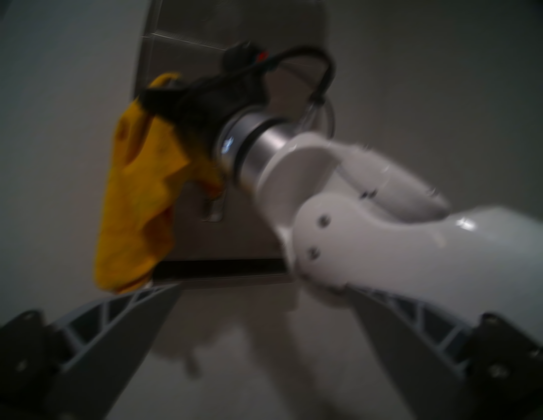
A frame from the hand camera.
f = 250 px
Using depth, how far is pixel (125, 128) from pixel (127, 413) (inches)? 22.1
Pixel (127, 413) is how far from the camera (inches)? 16.0
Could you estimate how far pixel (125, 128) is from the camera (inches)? 10.1
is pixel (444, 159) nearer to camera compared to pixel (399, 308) No.
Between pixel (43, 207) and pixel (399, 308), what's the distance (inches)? 18.5
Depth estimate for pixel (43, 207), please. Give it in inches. 12.6
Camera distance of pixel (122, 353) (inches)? 2.6
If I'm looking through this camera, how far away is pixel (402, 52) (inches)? 23.0
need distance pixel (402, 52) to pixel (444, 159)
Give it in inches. 12.2
